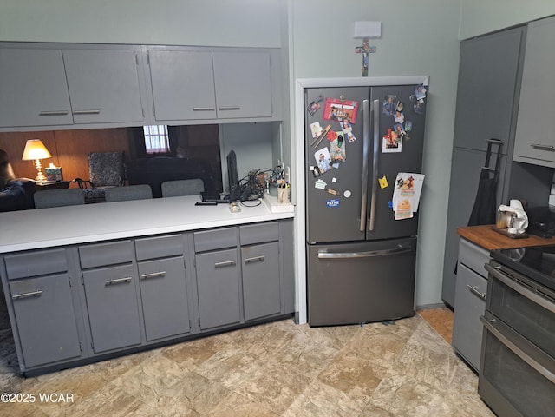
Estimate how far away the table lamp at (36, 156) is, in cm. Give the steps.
Edge pixels: (24, 146), (46, 180)
True size ≈ 31.1 cm
Size in pixels = √((46 − 24)² + (180 − 146)²) = 40 px
Focal length ≈ 400 px
Depth = focal length × true size / size in pixels = 400 × 31.1 / 40 = 311.0 cm
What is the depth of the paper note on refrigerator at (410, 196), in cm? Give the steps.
Edge pixels: (411, 172), (400, 220)
True size ≈ 34.2 cm
Size in pixels = √((411 − 400)² + (220 − 172)²) = 49 px
Depth = focal length × true size / size in pixels = 400 × 34.2 / 49 = 279.2 cm
